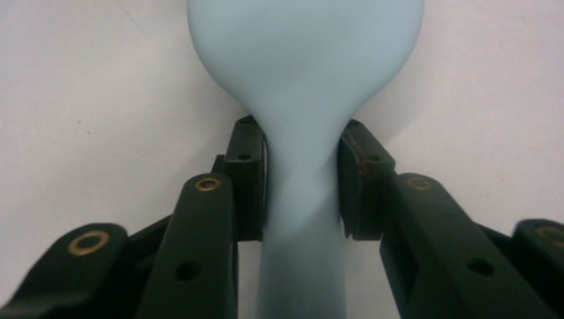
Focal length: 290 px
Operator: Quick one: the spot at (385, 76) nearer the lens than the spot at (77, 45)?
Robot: Yes
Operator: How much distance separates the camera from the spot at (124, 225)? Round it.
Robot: Around 12 cm
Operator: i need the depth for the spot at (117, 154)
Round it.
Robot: Around 12 cm
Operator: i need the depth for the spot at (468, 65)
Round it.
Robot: Around 12 cm
